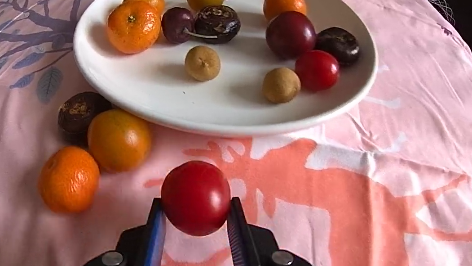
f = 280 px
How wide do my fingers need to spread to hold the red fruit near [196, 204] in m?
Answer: 0.029 meters
